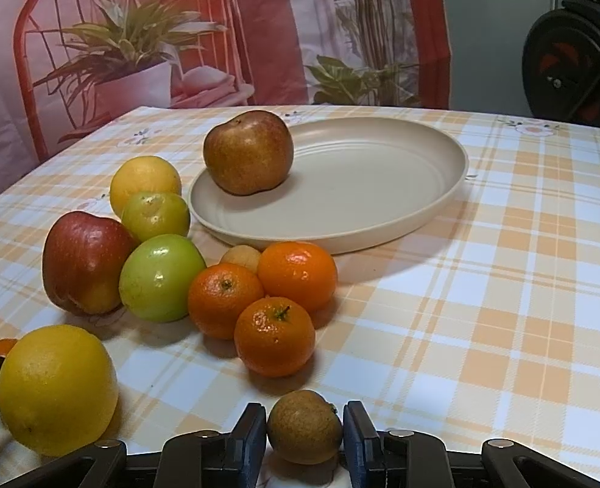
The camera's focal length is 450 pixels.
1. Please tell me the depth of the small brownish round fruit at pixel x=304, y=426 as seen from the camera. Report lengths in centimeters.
13.4 cm
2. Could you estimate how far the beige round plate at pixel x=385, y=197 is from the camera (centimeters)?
31.0 cm
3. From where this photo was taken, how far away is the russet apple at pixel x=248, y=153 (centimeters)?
31.6 cm
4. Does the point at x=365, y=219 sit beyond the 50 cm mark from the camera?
nope
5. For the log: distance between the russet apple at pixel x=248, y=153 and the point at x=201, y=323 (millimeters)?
143 mm
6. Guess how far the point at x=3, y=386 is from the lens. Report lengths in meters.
0.154 m
